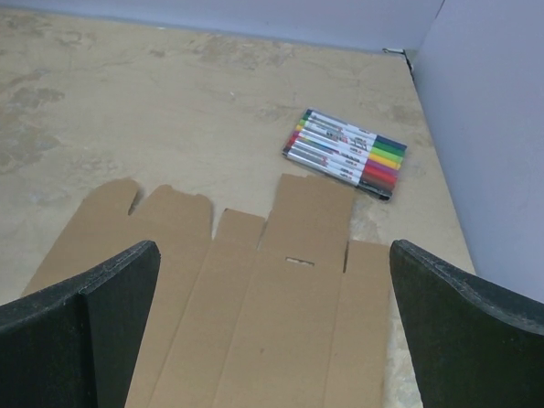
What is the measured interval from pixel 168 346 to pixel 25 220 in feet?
0.65

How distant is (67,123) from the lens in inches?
19.14

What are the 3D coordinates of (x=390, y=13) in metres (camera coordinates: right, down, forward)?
(0.196, -0.314, 0.650)

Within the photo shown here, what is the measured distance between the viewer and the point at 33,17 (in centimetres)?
59.8

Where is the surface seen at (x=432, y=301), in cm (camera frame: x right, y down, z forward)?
(4.5, 2.7, 11.0)

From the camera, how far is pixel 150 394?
32.7 cm

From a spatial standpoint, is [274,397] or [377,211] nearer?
[274,397]

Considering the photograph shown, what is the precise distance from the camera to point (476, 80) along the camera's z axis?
1.701 feet

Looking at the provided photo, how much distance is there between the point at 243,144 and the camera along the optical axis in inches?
19.89

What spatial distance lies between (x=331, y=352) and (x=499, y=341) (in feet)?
1.01

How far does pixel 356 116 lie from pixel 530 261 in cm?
28.7

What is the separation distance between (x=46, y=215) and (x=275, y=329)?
262 millimetres

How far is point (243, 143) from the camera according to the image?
505 millimetres

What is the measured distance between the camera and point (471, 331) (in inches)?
3.45

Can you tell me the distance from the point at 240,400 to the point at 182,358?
6.2 centimetres

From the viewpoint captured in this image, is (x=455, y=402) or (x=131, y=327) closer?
(x=455, y=402)

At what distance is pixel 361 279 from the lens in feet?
1.35

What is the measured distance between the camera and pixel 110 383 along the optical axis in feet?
0.35

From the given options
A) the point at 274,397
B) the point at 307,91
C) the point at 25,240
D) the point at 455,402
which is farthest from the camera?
the point at 307,91

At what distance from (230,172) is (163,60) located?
0.23 meters

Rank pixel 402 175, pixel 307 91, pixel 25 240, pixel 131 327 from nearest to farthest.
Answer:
pixel 131 327
pixel 25 240
pixel 402 175
pixel 307 91

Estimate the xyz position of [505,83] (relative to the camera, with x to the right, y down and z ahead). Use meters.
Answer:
(0.273, -0.141, 0.459)

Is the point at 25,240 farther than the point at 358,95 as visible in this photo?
No
